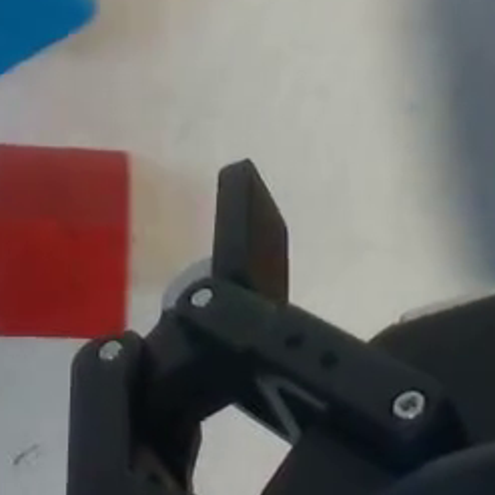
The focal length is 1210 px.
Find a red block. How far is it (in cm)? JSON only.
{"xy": [55, 207], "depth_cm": 40.8}
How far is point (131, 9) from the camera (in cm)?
41.2
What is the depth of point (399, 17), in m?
0.42
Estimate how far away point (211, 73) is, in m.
0.43
